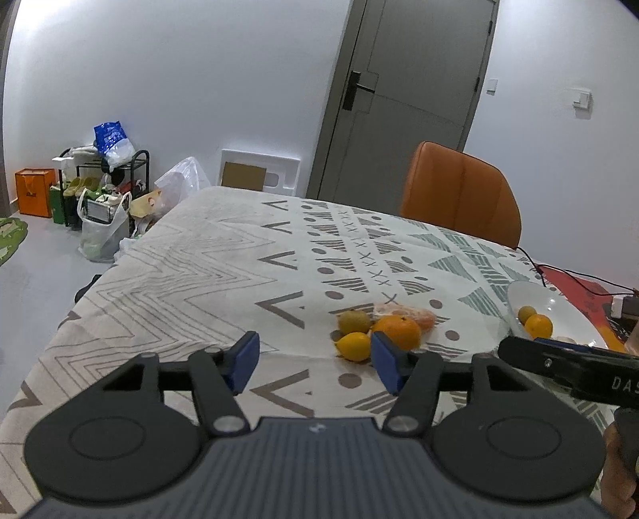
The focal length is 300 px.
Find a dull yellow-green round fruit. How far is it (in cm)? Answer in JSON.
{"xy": [351, 321], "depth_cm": 24.1}
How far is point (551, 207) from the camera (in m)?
0.92
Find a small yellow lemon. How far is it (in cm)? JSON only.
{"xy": [538, 325], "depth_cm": 27.3}
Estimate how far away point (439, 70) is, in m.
1.33
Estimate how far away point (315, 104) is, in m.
1.44
